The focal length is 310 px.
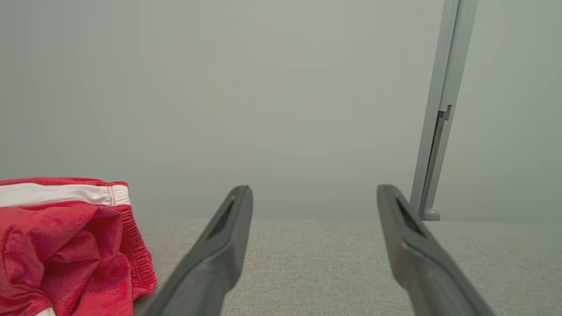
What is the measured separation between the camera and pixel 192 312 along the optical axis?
67 millimetres

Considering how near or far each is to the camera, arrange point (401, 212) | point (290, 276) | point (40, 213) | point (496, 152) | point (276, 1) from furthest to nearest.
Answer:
point (496, 152) → point (276, 1) → point (290, 276) → point (40, 213) → point (401, 212)

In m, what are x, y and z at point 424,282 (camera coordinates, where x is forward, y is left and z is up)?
(0.065, -0.032, -0.028)

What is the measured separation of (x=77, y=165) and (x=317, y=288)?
2.075 feet

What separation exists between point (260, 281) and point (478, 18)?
64.7 centimetres

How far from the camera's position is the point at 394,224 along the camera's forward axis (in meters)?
0.08

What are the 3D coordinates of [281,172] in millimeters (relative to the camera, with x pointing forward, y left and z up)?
(710, -4, -32)

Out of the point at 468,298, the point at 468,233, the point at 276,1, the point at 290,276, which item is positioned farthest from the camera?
the point at 276,1

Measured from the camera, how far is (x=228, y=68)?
0.64 meters

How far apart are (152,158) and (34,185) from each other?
1.386 feet

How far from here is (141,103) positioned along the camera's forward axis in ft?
2.20

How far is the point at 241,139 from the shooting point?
689 millimetres

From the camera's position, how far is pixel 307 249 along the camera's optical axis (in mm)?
377

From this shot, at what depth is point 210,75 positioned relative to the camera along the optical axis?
2.128 feet

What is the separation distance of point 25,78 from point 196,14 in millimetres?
361

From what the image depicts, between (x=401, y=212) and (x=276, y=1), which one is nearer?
(x=401, y=212)

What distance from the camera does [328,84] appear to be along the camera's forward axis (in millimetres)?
646

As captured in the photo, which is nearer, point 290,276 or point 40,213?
point 40,213

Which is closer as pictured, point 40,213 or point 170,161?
point 40,213

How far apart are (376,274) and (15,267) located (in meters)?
0.30

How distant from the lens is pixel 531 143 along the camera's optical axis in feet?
2.18

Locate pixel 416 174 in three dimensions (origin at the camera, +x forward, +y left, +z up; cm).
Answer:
(70.2, -31.7, -3.9)

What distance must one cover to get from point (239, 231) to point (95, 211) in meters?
0.21
